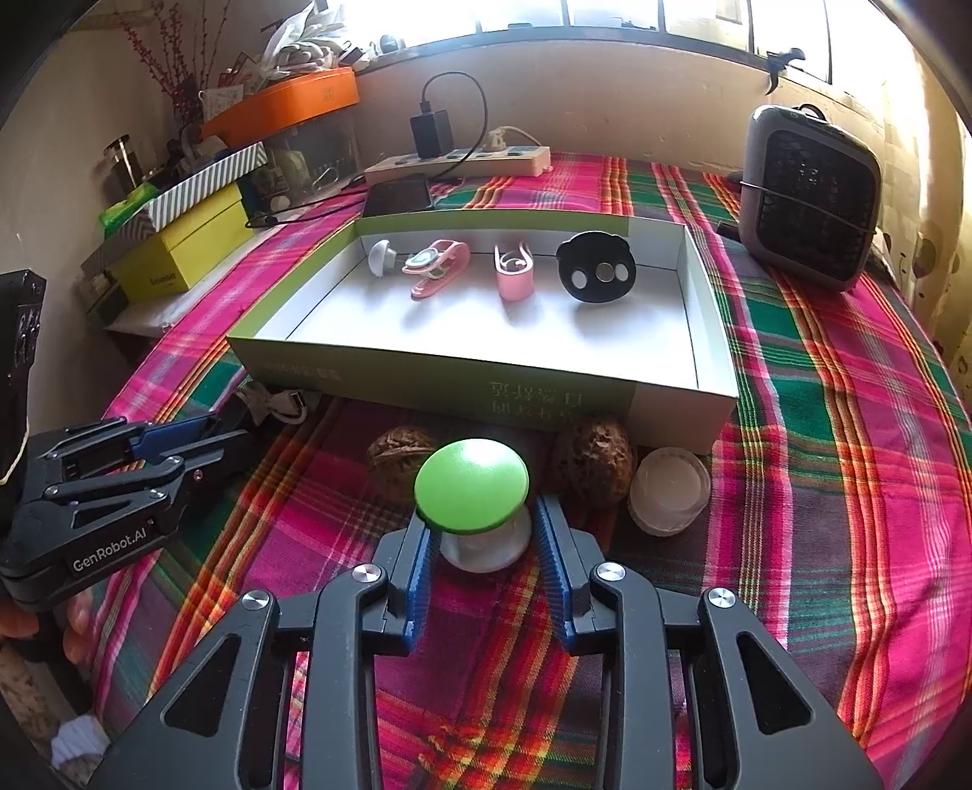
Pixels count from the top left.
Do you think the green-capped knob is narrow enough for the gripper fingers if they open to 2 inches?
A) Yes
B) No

A

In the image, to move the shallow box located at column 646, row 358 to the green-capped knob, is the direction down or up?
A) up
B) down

B

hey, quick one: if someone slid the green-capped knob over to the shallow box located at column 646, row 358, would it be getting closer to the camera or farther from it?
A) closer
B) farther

B

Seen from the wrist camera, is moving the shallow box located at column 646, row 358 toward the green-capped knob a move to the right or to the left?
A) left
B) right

A

